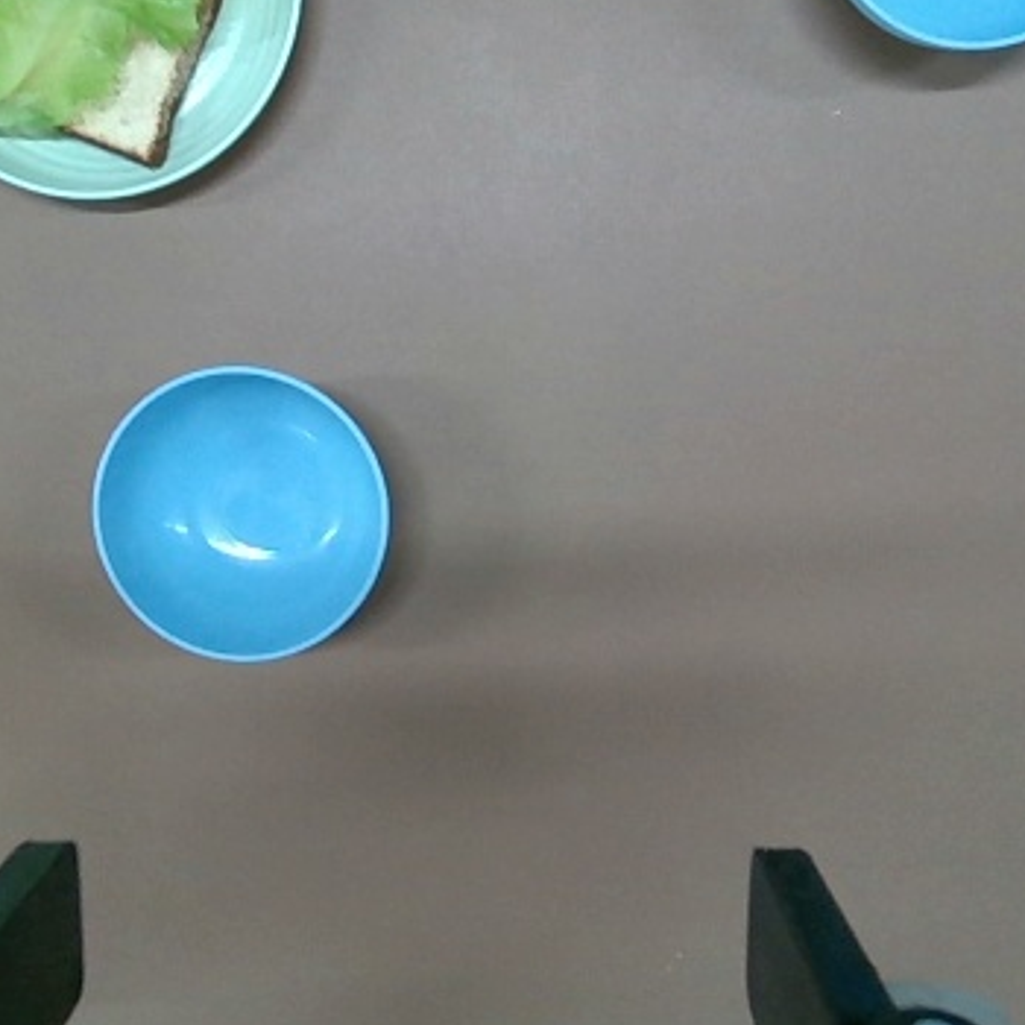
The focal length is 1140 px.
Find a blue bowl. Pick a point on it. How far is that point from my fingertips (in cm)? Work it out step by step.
Where the fingertips would meet: at (421, 872), depth ≈ 16.4 cm
Blue bowl: at (241, 511), depth ≈ 55.0 cm
Ahead = object depth - fingertip depth = 55.0 - 16.4 = 38.6 cm
Right of the fingertips ≈ -11.1 cm
Down from the fingertips ≈ -2.9 cm
Distance = √(ahead² + right² + down²) = √(38.6² + (-11.1)² + (-2.9)²) = 40.3 cm
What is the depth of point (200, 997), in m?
0.596
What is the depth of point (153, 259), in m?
0.552
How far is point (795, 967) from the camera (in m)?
0.125
